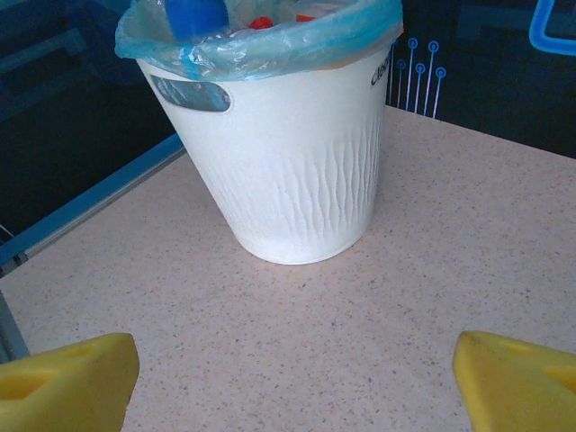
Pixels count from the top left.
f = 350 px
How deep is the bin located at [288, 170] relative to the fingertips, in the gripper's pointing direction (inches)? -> ~9.9 inches
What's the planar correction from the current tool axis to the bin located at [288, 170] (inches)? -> 0.1 inches left and 1.3 inches down
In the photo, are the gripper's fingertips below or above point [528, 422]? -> above
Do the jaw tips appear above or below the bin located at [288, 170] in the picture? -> below
